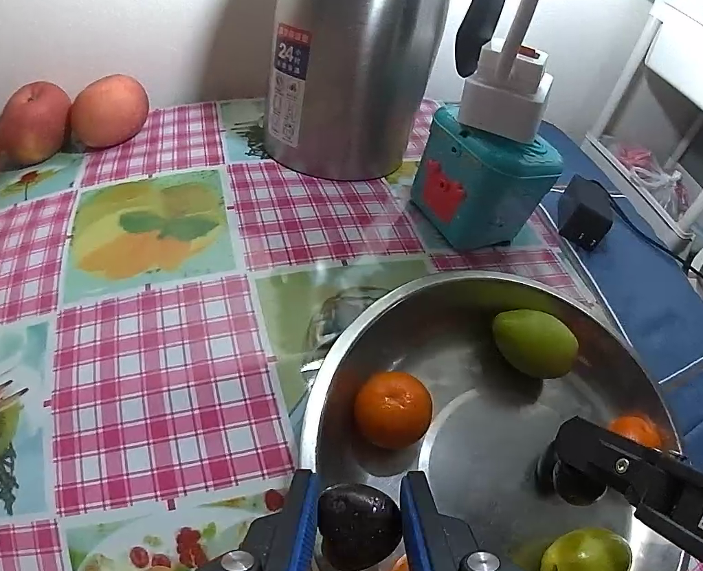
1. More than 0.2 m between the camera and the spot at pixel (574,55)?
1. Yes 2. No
1
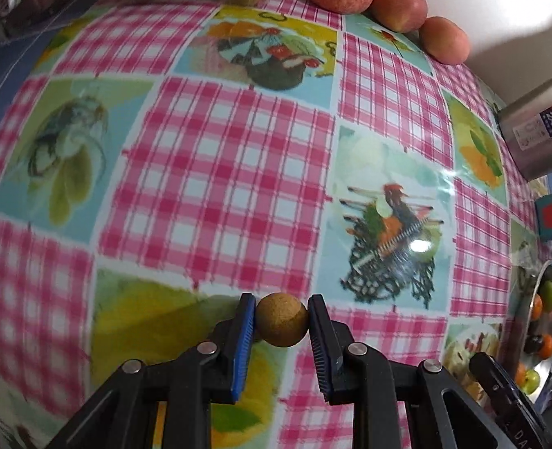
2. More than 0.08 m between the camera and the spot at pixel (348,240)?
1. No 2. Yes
2
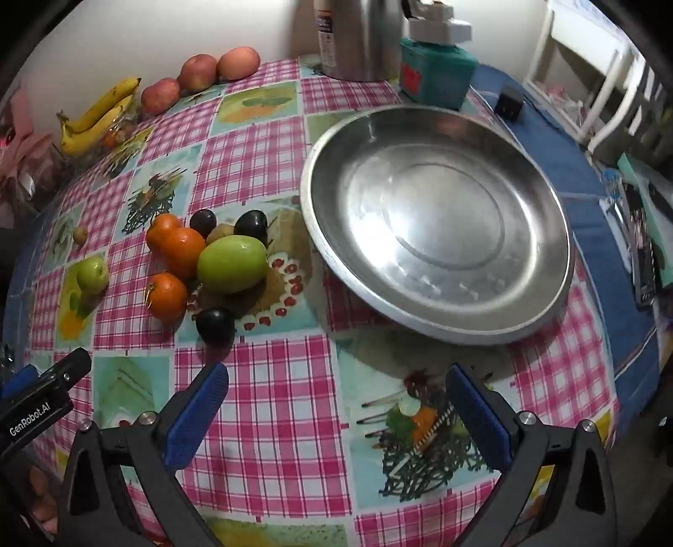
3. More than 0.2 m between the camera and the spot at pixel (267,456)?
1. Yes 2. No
2
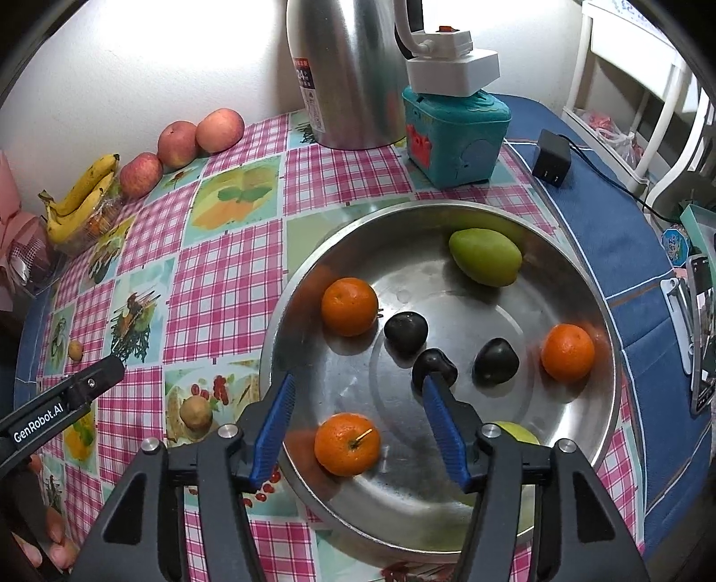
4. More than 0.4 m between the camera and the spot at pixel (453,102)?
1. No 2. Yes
1
